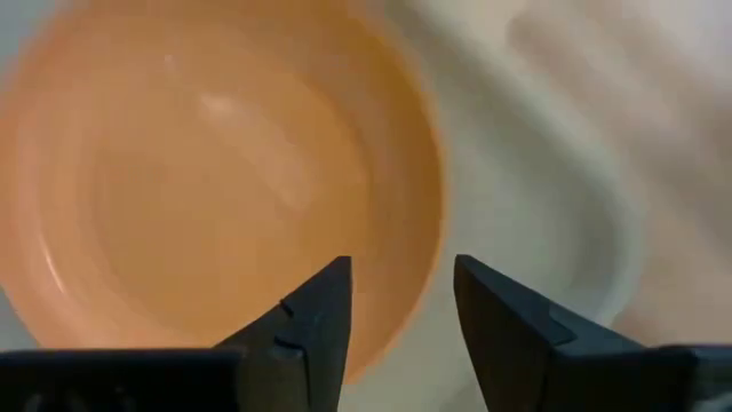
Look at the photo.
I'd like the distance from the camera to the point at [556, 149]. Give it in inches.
Estimated at 8.4 in.
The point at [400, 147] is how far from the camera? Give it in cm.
Its depth is about 19.9 cm.
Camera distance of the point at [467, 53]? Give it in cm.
21.3 cm.
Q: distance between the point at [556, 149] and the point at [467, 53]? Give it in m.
Looks like 0.075 m.
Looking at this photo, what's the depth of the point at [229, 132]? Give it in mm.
Estimated at 219 mm.
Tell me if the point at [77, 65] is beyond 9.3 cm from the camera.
Yes
